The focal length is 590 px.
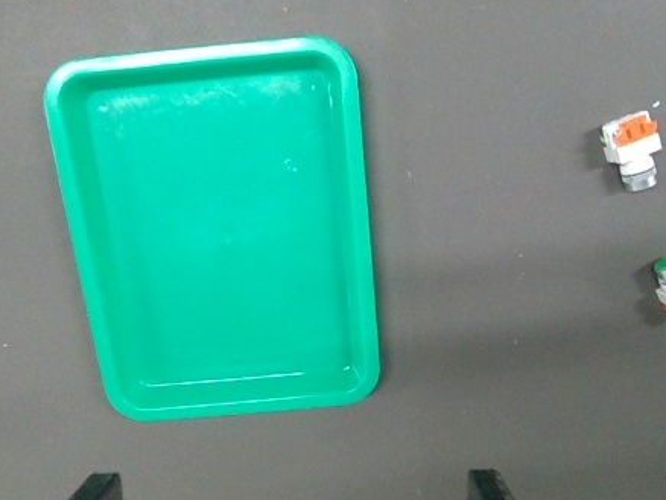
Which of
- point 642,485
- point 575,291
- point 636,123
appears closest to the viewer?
point 636,123

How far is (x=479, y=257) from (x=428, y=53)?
7.45 inches

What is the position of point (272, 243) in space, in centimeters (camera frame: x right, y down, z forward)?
(-5.6, -0.5, 55.4)

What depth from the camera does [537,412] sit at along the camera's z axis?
23.23 inches

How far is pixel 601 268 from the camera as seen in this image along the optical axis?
560mm

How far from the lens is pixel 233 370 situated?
57.9cm

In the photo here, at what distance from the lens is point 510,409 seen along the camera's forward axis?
59.0 centimetres

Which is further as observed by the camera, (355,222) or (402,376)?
(402,376)

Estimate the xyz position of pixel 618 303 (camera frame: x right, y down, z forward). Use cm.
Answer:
(27.7, 5.2, 56.7)

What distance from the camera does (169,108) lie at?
529 mm

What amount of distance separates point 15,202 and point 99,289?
0.114 metres

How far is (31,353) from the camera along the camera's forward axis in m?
0.577

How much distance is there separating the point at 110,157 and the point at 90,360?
7.96 inches

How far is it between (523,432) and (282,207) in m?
0.336

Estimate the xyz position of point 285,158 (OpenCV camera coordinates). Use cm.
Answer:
(-4.3, -8.2, 53.8)

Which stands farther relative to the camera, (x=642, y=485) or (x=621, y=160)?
(x=642, y=485)

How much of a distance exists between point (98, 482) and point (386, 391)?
46.4 centimetres

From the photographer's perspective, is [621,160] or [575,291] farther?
[575,291]

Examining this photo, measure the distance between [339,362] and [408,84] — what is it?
10.53 inches

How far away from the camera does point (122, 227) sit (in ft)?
1.804

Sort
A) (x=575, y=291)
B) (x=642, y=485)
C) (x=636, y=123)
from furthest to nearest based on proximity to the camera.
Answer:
(x=642, y=485), (x=575, y=291), (x=636, y=123)

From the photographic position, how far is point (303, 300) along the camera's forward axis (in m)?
0.565

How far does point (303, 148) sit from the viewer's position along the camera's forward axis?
1.758 ft
